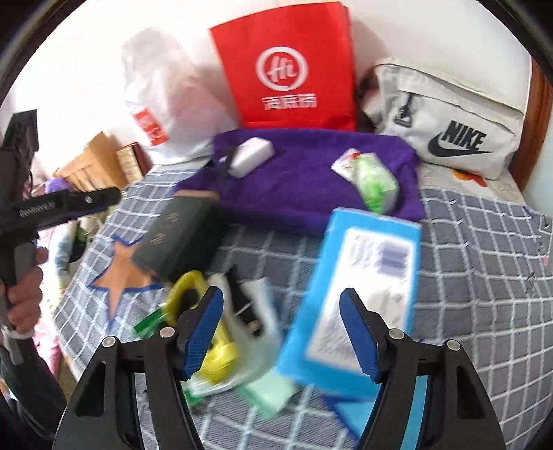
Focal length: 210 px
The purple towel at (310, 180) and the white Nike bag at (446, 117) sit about 10.4 inches from each other.
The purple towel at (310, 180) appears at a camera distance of 12.3 inches.
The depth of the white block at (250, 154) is 13.3 inches.
